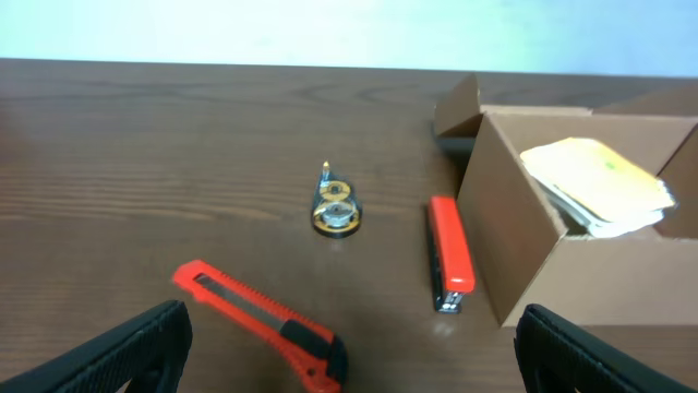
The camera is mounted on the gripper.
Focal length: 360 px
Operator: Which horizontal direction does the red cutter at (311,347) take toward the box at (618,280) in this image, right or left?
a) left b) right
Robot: b
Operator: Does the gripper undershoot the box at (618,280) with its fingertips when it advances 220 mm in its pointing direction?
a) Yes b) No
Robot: b
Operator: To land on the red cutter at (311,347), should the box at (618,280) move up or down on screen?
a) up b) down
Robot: b
